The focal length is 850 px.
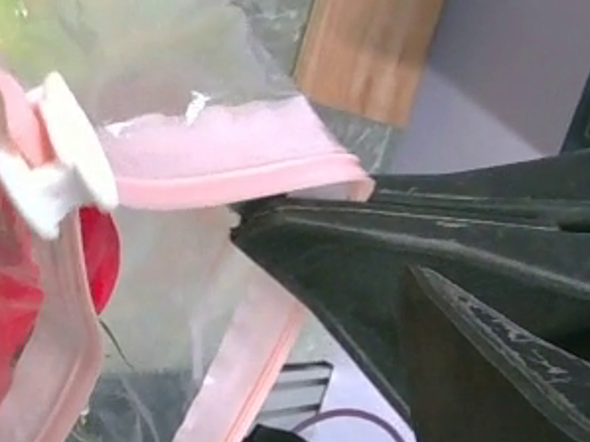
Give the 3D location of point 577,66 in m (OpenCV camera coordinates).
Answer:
(0.269, -0.150, 0.837)

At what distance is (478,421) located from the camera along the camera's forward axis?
0.102 metres

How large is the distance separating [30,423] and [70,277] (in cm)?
3.1

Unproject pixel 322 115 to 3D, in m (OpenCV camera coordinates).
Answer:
(0.023, -0.092, 0.744)

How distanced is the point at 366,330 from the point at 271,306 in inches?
0.96

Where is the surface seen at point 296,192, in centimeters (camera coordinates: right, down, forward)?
(0.0, -0.6, 16.9)

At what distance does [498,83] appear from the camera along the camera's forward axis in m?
0.871

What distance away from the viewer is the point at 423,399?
0.128 m

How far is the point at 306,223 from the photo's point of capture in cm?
16.5

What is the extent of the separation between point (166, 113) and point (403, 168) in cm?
76.9

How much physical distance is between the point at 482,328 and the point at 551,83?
30.79 inches

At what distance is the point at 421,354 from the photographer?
130 millimetres

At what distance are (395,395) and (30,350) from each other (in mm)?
80

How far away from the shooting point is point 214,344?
21.1cm

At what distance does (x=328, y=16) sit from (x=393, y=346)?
53.4 cm

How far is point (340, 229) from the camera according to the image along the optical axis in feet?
0.544

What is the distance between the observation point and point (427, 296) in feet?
0.415

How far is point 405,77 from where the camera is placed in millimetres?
836
